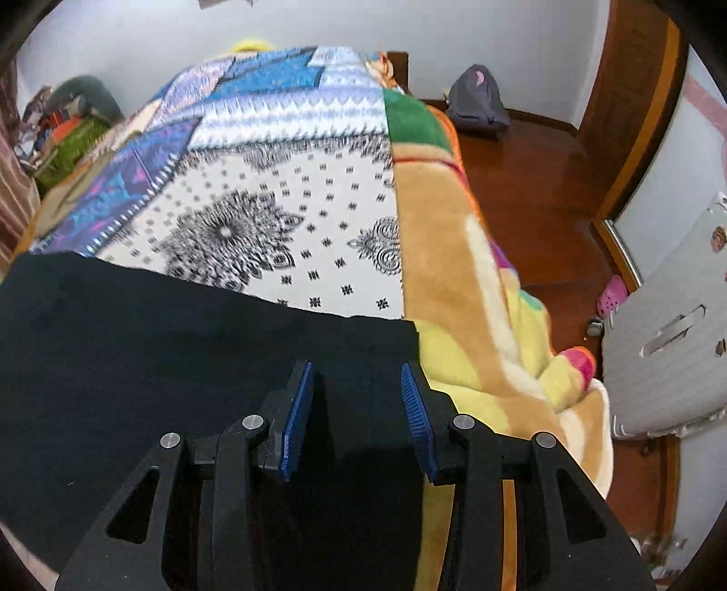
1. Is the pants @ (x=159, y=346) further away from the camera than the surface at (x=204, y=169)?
no
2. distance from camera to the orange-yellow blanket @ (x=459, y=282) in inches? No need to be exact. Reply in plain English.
7 inches from the camera.
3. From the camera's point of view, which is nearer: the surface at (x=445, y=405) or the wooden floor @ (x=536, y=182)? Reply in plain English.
The surface at (x=445, y=405) is closer to the camera.
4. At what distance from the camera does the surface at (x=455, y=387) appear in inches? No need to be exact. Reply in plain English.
5 inches.
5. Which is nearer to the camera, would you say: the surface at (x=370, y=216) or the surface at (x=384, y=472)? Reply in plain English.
The closer one is the surface at (x=384, y=472).
